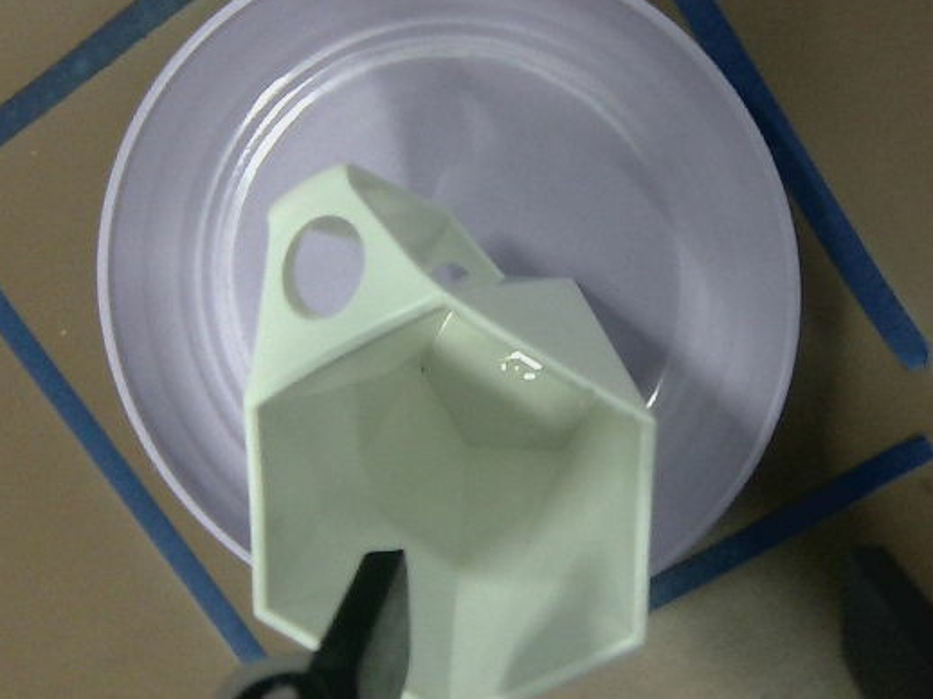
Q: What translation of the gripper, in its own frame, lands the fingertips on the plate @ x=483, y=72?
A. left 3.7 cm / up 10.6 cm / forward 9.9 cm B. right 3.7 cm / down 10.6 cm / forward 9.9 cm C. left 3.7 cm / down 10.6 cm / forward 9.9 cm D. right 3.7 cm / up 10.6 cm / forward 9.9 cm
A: A
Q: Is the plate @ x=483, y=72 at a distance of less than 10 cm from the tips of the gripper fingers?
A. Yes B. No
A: B
